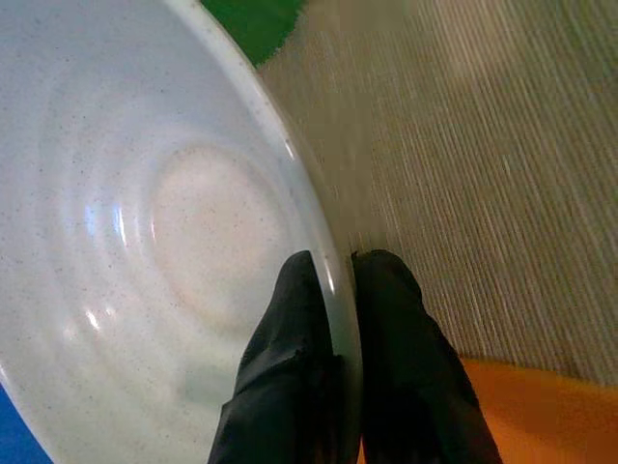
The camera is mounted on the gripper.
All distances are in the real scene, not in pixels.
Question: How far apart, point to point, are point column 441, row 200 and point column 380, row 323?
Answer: 69 mm

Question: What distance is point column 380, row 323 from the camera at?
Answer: 65 mm

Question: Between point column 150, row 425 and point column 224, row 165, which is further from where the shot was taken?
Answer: point column 150, row 425

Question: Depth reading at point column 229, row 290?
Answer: 140 mm

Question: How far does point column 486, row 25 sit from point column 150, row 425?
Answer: 178 mm

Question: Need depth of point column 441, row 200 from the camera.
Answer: 123 mm

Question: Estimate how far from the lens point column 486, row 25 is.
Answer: 114 mm

